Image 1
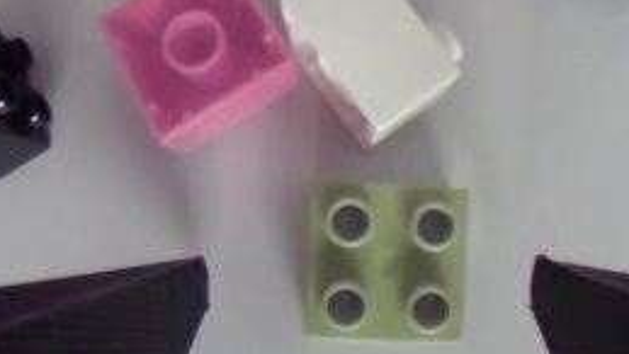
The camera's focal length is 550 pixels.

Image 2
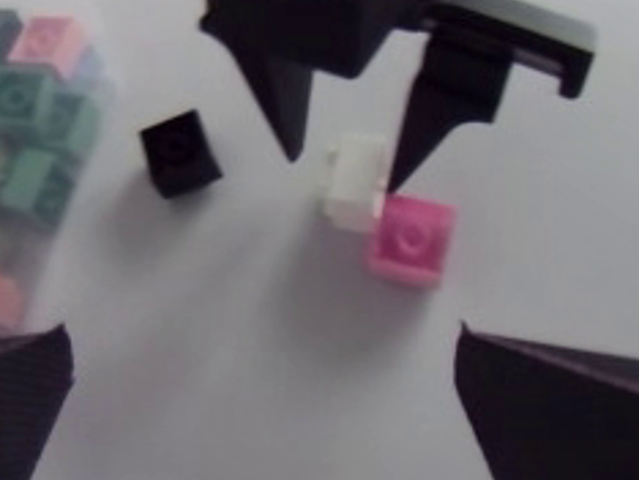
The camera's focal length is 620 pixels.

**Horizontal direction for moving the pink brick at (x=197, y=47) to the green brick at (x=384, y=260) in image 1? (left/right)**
right

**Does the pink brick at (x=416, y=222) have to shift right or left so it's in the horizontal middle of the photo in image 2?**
left

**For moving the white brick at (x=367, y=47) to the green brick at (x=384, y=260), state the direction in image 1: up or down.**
down

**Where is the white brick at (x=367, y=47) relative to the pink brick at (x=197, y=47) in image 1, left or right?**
right

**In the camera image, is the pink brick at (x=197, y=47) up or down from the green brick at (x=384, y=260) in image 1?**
up

